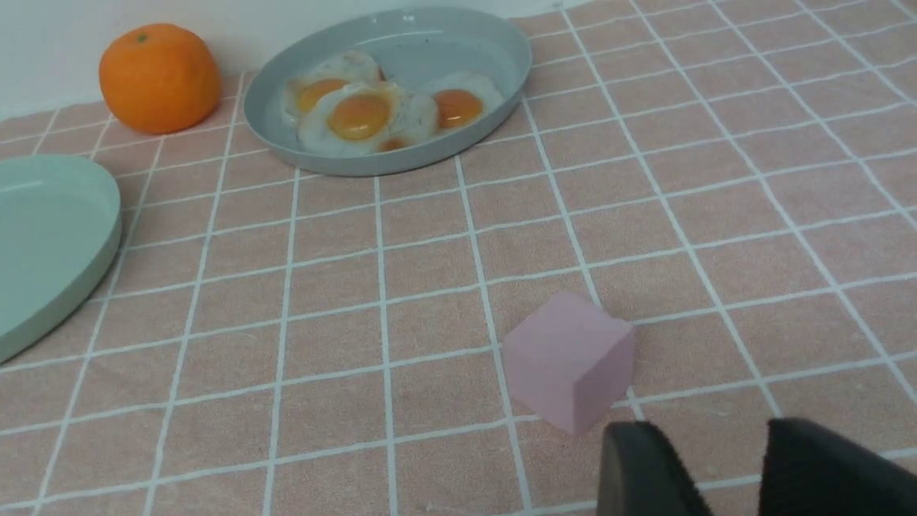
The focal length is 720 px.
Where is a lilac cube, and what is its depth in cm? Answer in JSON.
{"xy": [567, 350], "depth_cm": 25.9}
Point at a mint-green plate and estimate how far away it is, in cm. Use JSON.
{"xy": [9, 229], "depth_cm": 43.8}
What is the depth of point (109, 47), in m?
0.483
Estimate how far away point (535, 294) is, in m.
0.333
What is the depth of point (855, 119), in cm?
38.6
